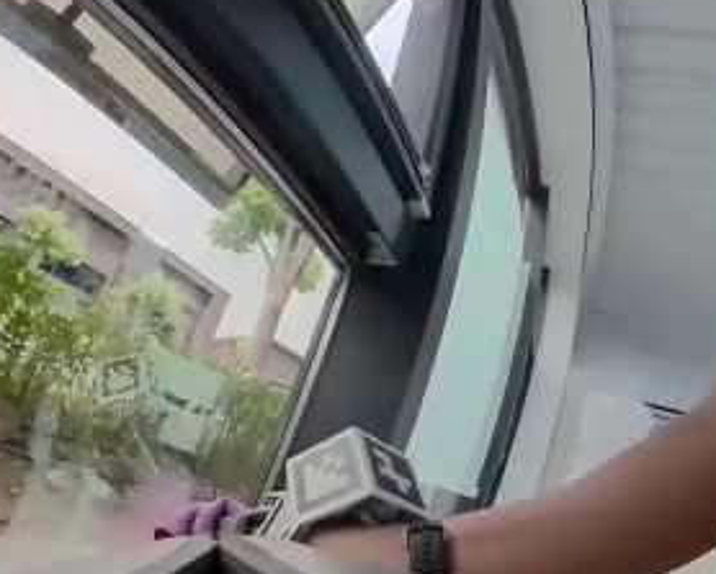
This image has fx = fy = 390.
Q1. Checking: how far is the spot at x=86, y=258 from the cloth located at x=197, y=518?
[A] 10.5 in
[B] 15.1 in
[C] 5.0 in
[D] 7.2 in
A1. [A] 10.5 in

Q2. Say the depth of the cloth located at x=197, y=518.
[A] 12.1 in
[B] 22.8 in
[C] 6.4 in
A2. [A] 12.1 in

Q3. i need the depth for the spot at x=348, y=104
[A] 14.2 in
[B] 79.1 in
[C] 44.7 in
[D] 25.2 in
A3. [A] 14.2 in

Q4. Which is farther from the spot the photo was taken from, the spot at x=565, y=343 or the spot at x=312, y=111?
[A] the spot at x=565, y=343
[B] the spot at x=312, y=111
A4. [A] the spot at x=565, y=343

